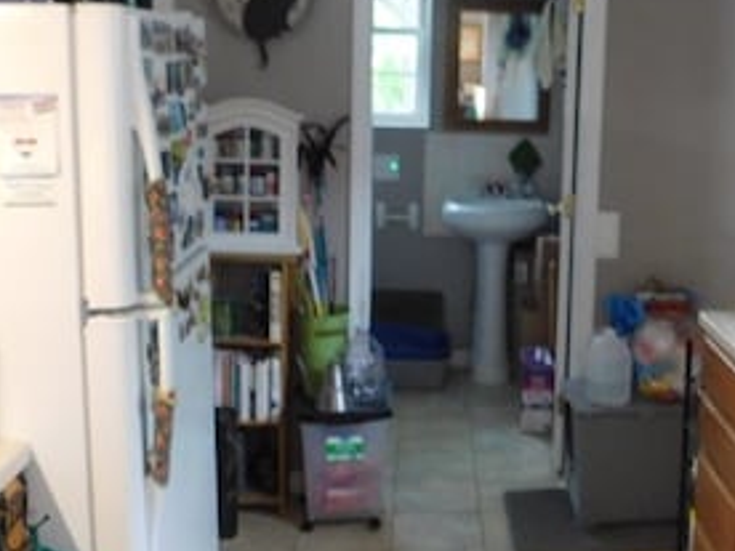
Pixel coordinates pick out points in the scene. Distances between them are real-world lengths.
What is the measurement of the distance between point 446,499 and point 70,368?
2077 millimetres

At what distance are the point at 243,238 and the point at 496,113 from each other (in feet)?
6.47

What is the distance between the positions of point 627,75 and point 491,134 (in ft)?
4.74

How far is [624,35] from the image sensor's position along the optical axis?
373 centimetres

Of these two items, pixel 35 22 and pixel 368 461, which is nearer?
pixel 35 22

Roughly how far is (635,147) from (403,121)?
1.66 meters

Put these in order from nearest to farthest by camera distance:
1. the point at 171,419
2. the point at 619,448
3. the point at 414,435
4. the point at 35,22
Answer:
the point at 35,22 < the point at 171,419 < the point at 619,448 < the point at 414,435

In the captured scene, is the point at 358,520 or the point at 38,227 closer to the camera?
the point at 38,227

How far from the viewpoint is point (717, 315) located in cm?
291

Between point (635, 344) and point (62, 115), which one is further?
point (635, 344)

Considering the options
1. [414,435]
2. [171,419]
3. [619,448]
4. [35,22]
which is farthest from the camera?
[414,435]

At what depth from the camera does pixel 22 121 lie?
192 centimetres

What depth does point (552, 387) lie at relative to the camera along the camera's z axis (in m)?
4.39

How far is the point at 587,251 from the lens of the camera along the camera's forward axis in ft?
12.7

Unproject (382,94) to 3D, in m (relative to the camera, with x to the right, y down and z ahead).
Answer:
(0.08, -0.89, 5.27)

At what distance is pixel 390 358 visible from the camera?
200 inches

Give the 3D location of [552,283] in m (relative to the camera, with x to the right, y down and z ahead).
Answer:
(0.83, 0.04, 4.79)

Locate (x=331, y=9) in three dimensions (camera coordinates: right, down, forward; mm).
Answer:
(-121, -933, 3784)

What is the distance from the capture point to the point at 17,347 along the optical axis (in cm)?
203

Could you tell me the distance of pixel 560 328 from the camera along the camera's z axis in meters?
4.00

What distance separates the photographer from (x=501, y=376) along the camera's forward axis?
16.8 feet

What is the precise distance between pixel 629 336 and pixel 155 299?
6.64ft

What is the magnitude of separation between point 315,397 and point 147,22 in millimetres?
1837
